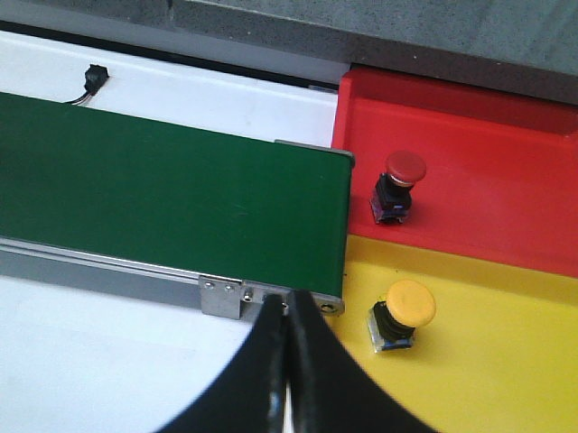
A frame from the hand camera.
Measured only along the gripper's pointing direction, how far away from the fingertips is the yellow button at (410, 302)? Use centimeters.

19.2

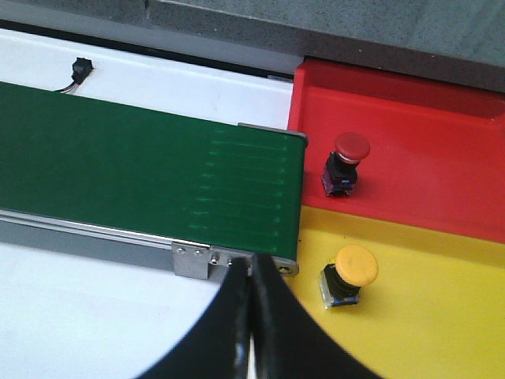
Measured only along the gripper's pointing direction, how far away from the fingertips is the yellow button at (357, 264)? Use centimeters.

19.1

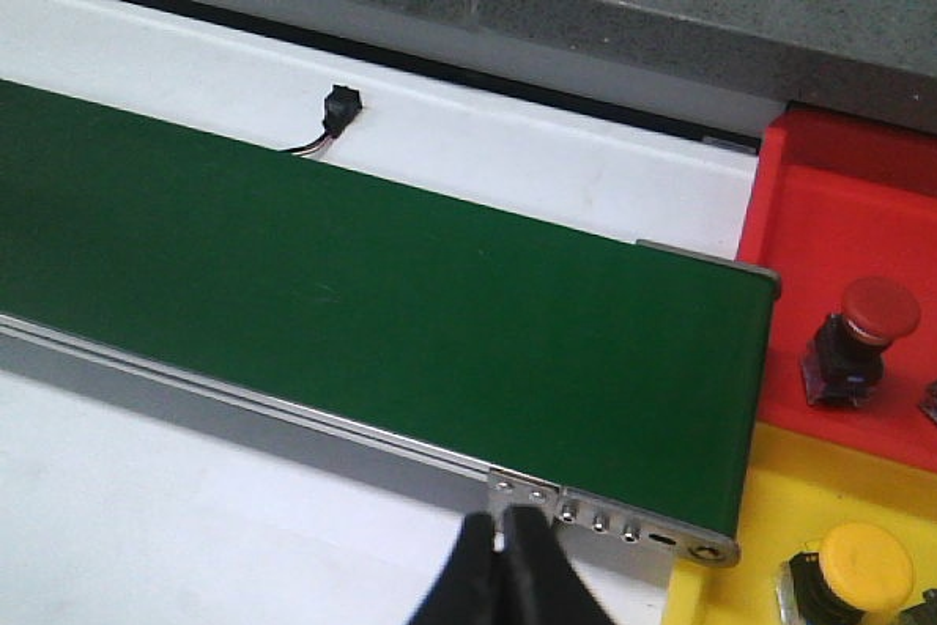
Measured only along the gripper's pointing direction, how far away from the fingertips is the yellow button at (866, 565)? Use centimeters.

16.9

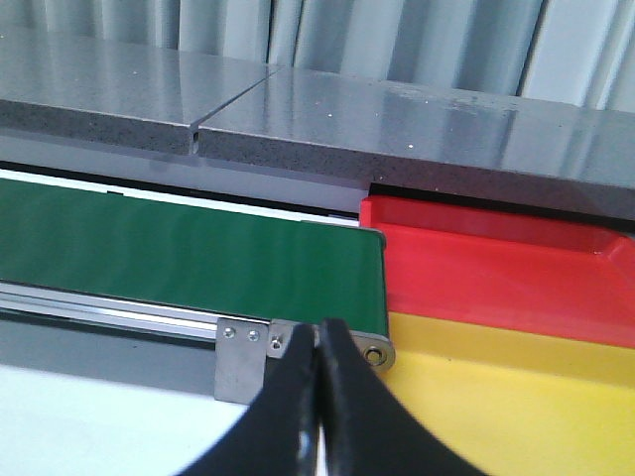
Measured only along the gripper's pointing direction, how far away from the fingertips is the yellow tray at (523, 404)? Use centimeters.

19.6

